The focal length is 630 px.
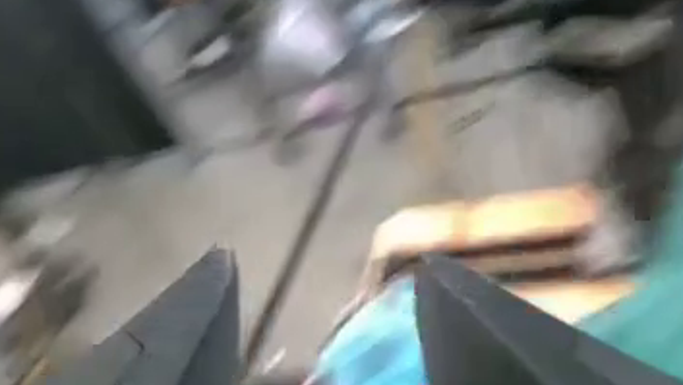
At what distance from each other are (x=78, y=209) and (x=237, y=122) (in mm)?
1162

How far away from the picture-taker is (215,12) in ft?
9.020

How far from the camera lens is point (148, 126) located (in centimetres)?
361.1

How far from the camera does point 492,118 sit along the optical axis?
8.877 ft

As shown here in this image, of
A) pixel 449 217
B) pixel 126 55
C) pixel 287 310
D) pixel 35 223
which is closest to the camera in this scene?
pixel 449 217

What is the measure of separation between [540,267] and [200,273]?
82.1 cm

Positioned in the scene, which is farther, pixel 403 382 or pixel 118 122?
pixel 118 122

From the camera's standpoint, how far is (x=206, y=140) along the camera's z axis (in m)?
3.968

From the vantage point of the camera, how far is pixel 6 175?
12.986 ft

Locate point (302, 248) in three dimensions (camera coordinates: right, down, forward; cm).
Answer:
(-16.4, 22.8, 257.0)

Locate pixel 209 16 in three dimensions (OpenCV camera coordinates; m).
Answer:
(-0.593, -0.790, 2.748)

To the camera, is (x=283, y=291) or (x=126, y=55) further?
(x=126, y=55)

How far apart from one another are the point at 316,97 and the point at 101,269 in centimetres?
146.1

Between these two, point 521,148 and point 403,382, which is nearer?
point 403,382

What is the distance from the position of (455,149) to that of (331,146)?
771 millimetres

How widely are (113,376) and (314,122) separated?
343.9cm

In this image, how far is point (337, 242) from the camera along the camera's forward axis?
8.238 ft

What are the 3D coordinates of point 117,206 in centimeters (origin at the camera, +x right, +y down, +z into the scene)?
(-136.7, 8.2, 370.7)

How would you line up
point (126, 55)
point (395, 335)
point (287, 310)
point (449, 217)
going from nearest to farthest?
point (395, 335) < point (449, 217) < point (287, 310) < point (126, 55)

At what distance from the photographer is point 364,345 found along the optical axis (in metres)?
0.685

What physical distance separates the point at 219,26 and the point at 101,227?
1.504 m

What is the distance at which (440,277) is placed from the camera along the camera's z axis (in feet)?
0.310

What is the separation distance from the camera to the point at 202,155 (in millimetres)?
3789
